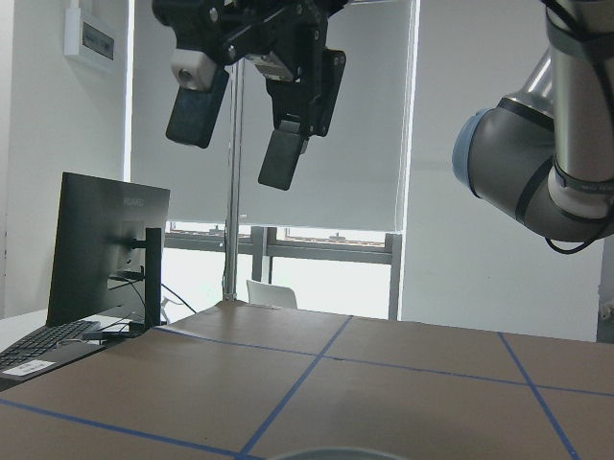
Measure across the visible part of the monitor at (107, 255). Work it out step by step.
True size ≈ 31.0 cm
Opposite edges: (101, 312), (116, 181)
Apparent size = √((116 - 101)² + (312 - 181)²) = 132 px
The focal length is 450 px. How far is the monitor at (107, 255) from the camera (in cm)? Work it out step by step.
Distance = focal length · true size / apparent size = 450 · 31.0 / 132 = 105.7 cm
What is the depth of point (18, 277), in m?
2.115
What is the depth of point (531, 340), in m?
1.123
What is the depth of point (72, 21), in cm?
229.3
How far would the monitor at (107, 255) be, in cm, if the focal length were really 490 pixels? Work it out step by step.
Distance = focal length · true size / apparent size = 490 · 31.0 / 132 = 115.1 cm
